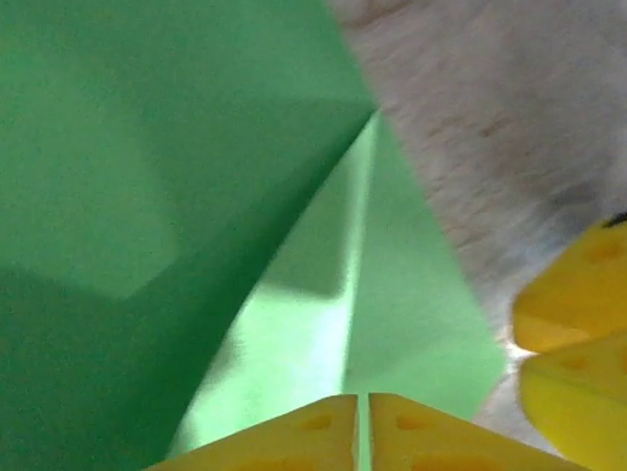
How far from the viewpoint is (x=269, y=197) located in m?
0.11

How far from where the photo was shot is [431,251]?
0.14 meters

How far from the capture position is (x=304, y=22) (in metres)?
0.11

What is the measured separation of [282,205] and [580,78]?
0.11 metres

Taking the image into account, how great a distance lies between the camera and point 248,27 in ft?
0.33

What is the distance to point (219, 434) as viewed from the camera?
4.52 inches

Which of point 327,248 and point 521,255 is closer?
point 327,248

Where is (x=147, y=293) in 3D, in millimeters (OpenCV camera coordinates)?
(-29, 10, 100)

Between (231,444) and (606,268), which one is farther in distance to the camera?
(606,268)

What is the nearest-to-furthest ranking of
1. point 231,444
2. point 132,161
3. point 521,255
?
point 231,444 → point 132,161 → point 521,255

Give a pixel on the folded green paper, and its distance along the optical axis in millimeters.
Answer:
(76, 158), 89 millimeters

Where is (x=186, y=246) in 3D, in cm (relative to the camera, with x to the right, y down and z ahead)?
(-2.3, 0.2, 10.3)

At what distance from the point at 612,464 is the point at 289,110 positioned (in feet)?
0.30

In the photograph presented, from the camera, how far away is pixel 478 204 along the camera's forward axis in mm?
149

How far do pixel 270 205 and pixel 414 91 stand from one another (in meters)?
0.04

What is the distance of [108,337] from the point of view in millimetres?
98

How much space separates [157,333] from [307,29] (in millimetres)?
64

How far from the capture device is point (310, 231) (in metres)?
0.12
